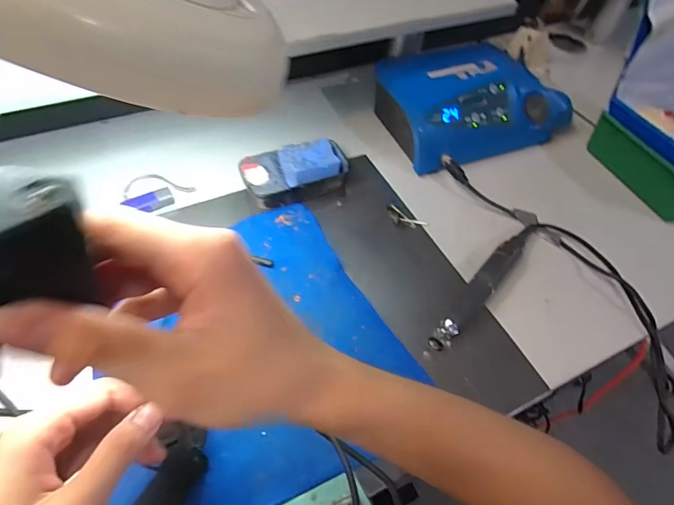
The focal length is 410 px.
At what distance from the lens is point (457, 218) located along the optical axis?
1.707 feet

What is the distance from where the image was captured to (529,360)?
0.399 meters

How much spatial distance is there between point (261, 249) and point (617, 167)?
485mm

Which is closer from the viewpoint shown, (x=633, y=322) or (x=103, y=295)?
(x=103, y=295)

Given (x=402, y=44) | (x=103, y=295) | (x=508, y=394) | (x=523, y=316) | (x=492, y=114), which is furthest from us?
(x=402, y=44)

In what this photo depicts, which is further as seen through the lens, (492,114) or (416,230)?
(492,114)

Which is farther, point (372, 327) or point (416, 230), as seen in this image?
point (416, 230)

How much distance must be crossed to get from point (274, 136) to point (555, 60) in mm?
624

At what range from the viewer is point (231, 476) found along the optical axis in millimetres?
321

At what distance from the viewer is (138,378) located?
14.9 centimetres

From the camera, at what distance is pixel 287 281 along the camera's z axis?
431 millimetres

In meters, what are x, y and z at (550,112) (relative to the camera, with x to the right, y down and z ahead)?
(0.302, -0.198, 0.578)

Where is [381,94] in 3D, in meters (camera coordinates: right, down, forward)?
(0.063, -0.227, 0.587)

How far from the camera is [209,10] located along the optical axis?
202 mm

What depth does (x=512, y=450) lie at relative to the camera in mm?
237

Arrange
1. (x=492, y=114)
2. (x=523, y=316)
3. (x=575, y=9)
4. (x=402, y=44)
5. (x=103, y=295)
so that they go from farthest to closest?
(x=575, y=9) → (x=402, y=44) → (x=492, y=114) → (x=523, y=316) → (x=103, y=295)

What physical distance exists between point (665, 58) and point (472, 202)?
0.303 meters

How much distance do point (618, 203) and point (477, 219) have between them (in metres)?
0.210

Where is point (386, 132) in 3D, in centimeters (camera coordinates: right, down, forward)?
(7.2, -17.6, 59.9)

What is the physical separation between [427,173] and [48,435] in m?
0.476

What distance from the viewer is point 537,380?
0.384 metres

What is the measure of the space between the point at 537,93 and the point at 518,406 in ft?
1.388

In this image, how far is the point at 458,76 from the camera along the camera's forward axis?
556 millimetres
